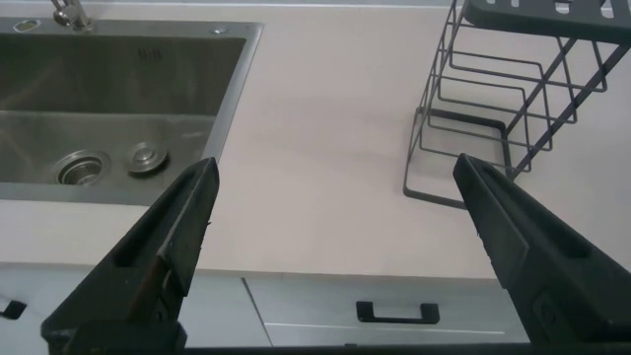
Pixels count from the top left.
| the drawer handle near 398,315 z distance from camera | 37.3 cm |
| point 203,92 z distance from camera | 60.6 cm |
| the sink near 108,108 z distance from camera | 64.4 cm |
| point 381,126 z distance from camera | 40.7 cm |
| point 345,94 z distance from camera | 45.2 cm |
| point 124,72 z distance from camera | 59.5 cm |
